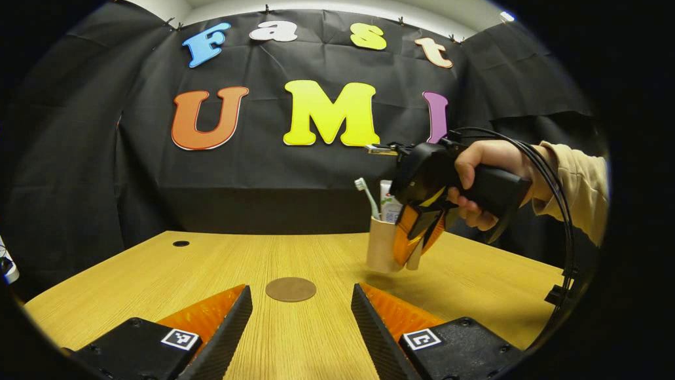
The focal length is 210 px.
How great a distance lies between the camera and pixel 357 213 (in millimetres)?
740

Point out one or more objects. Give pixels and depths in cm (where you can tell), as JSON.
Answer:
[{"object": "beige sleeve", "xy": [579, 189]}, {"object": "beige cup", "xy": [379, 245], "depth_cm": 33.5}, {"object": "wooden table", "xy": [164, 283], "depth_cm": 23.8}, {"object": "black cable", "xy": [568, 226]}, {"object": "round brown coaster", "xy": [291, 289], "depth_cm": 31.3}, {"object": "white toothpaste tube", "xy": [389, 202]}]

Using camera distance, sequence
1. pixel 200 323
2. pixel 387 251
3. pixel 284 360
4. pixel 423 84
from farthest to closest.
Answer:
pixel 423 84 > pixel 387 251 > pixel 284 360 > pixel 200 323

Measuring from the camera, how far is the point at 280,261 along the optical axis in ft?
1.424

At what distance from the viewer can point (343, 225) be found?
73.0 centimetres

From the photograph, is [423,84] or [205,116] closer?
[205,116]

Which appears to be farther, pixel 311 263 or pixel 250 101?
pixel 250 101

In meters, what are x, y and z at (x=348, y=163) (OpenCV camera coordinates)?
(0.040, -0.105, 0.724)

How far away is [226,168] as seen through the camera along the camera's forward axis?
0.609 metres

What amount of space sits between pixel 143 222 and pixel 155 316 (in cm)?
57.7

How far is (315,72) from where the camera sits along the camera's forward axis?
699mm

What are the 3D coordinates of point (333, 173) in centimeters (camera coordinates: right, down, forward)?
(-1.2, -6.4, 70.7)

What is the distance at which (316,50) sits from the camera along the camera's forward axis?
27.79 inches

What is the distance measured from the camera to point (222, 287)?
0.279 metres

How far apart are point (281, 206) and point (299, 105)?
407 millimetres

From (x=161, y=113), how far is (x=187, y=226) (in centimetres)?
49.8

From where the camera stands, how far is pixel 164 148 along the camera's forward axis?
1.752 feet

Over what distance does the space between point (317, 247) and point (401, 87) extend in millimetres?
808
